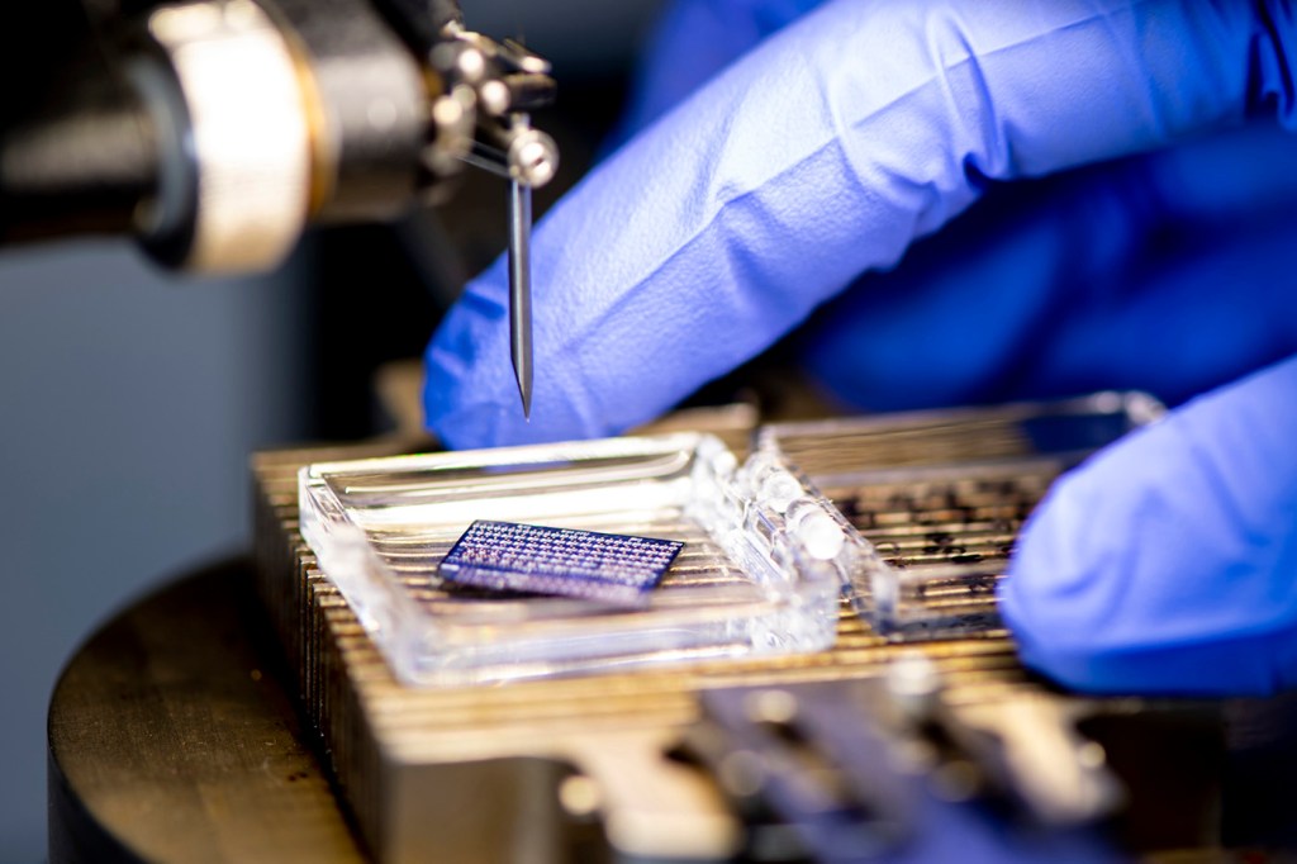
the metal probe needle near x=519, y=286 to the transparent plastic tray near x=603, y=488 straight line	2.6cm
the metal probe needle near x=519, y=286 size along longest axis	2.0cm
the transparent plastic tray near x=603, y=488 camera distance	23.2cm
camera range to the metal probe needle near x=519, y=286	21.4cm
